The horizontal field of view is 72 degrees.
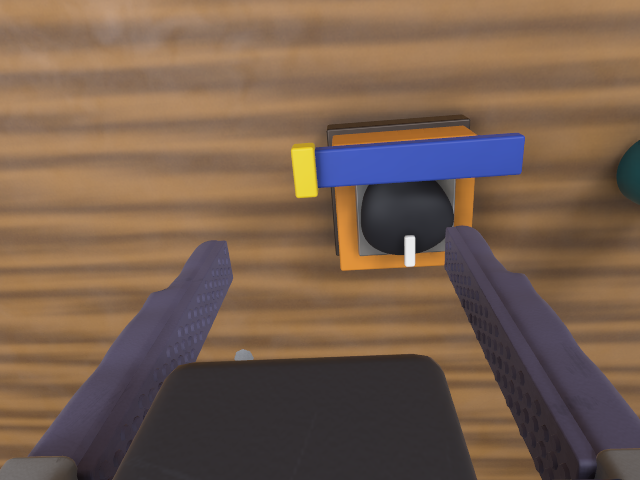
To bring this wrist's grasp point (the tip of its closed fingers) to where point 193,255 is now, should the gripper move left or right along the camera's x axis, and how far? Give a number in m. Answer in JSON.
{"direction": "left", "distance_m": 0.050}

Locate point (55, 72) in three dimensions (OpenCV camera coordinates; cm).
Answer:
(-23.2, -14.7, 39.0)

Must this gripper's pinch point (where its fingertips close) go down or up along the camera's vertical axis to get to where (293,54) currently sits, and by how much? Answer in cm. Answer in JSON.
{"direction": "up", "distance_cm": 16.2}

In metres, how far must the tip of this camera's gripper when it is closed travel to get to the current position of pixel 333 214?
0.240

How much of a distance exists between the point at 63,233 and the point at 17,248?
56 mm

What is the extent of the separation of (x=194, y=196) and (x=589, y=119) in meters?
0.365

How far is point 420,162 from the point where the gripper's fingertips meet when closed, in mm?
147

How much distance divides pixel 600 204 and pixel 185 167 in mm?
392

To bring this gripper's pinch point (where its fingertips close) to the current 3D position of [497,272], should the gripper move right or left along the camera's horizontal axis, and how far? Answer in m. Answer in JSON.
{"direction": "right", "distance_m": 0.045}

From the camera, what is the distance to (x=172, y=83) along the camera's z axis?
0.390 meters

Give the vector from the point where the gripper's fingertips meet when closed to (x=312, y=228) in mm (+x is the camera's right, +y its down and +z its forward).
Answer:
(-13, -17, 272)

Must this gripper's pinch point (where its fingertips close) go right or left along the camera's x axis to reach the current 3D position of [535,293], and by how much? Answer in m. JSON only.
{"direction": "right", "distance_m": 0.051}

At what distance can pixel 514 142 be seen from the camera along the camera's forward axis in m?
0.283

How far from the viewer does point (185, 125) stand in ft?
1.326

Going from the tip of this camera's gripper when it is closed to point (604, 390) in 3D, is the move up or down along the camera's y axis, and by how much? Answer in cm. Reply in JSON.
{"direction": "down", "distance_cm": 2.3}

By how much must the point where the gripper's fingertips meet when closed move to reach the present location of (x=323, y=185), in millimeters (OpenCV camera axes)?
(-4, -42, 131)

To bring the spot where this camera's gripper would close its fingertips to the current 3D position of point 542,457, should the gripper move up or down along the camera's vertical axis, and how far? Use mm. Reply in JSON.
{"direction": "down", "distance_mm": 36}

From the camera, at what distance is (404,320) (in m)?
0.479

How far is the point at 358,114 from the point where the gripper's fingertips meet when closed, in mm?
255

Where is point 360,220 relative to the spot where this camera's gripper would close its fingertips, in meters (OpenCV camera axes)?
(0.027, -0.021, 0.190)
